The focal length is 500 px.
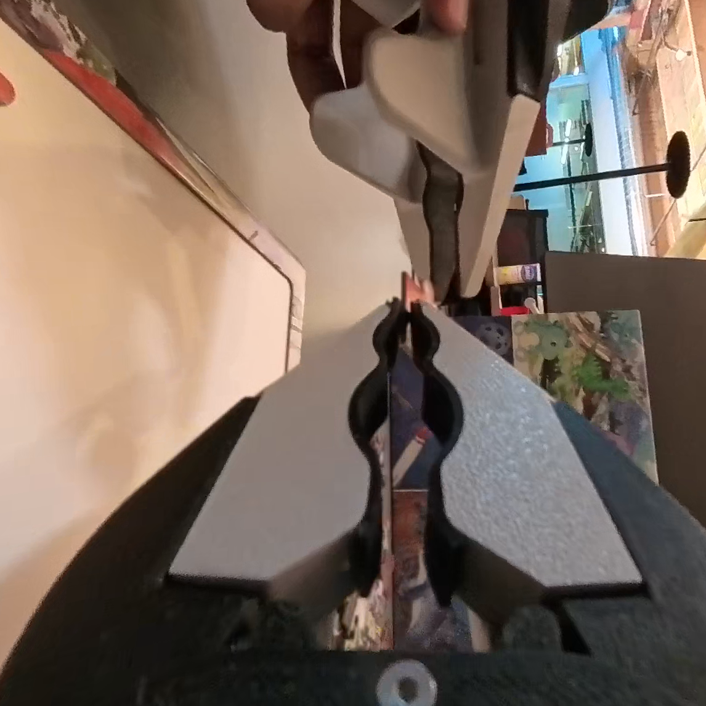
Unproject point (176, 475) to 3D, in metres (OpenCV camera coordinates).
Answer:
(-0.027, 0.019, 0.082)

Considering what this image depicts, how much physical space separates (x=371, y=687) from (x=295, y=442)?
0.042 m

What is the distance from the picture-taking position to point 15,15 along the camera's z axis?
0.127 meters

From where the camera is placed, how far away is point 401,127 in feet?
0.463

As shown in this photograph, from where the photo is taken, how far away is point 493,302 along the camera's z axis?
68.31 inches

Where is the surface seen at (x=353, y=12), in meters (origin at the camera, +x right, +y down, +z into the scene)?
(0.002, -0.122, 0.177)

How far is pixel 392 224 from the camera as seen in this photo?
19.40 inches

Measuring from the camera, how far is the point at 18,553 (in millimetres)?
120

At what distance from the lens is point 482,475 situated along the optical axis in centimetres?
7.7

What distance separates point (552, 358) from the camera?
0.415m

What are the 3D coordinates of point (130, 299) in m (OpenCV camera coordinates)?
(-0.064, -0.016, 0.156)

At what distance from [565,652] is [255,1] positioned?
0.182m

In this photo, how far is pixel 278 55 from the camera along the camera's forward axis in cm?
26.4

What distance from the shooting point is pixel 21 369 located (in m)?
0.123
